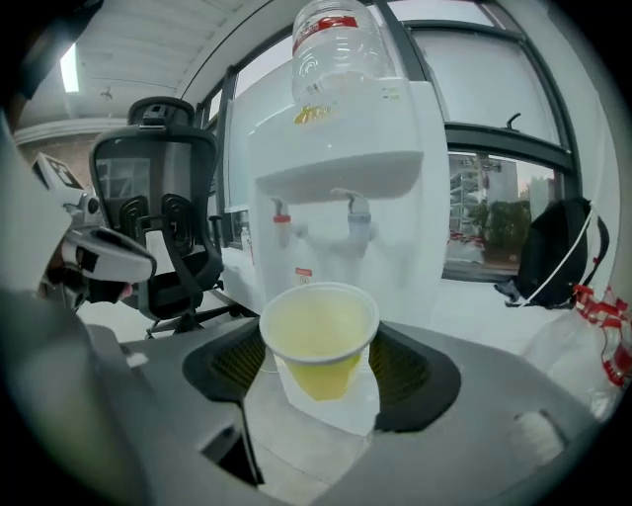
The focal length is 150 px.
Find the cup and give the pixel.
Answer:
(318,341)

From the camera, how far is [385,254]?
17.9cm

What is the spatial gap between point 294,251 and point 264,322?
0.587 feet

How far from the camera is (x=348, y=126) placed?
0.411ft

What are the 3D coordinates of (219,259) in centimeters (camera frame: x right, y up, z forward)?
(-43.8, -4.1, 60.9)

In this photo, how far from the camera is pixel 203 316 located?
74.0cm

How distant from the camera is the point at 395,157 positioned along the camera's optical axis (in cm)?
11.9

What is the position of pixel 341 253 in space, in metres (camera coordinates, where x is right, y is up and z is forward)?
(0.036, -0.005, 0.215)

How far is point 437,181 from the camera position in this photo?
0.113 meters

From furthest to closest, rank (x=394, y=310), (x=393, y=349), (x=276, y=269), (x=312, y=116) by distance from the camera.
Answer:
(x=276, y=269)
(x=394, y=310)
(x=312, y=116)
(x=393, y=349)

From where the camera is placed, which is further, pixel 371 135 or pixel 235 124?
pixel 235 124

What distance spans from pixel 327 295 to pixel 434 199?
0.137 metres

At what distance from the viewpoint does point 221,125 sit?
1067mm

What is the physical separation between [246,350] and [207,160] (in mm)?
653

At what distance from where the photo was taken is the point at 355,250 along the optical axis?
0.658 ft

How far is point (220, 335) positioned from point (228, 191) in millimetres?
1556

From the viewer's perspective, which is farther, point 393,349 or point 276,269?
point 276,269

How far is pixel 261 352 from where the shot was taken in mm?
77
